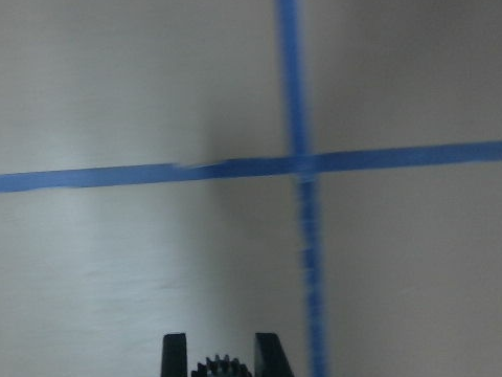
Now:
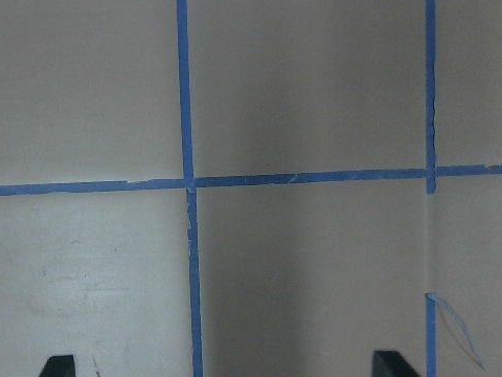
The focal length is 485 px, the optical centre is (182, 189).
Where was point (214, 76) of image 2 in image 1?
out of view
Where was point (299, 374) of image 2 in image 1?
out of view
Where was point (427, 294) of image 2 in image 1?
out of view
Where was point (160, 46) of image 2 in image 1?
out of view
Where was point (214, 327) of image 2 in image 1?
out of view
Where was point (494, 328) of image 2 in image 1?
out of view
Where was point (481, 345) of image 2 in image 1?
out of view
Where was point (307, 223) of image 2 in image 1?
out of view
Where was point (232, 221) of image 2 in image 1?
out of view
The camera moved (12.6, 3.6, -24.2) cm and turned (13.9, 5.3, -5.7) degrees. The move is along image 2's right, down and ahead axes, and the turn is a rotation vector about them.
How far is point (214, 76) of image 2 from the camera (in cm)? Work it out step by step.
In image 1: out of view, so can't triangulate
Estimated depth ~ 48.0 cm
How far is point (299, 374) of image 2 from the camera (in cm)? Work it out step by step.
In image 1: out of view, so can't triangulate
Estimated depth ~ 49.9 cm
